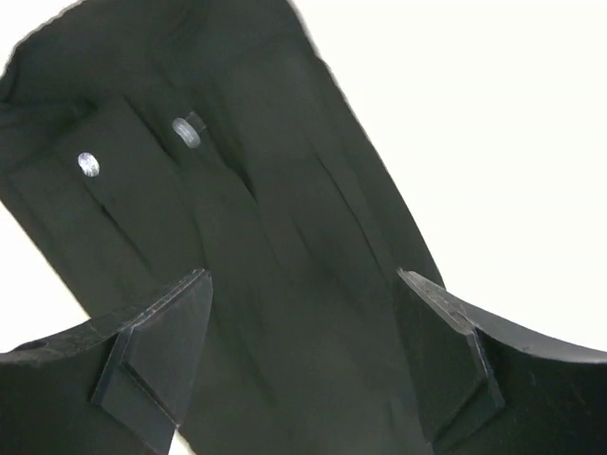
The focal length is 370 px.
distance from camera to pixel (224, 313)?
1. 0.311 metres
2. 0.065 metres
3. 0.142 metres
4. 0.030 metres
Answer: 1
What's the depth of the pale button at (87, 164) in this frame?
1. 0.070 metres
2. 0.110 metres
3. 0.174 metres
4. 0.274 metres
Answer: 4
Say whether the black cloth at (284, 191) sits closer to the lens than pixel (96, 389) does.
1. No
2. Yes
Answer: 1
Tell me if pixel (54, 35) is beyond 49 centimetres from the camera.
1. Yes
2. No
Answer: 2
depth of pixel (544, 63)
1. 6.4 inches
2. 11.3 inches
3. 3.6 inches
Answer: 2
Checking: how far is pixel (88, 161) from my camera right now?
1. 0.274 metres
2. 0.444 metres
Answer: 1
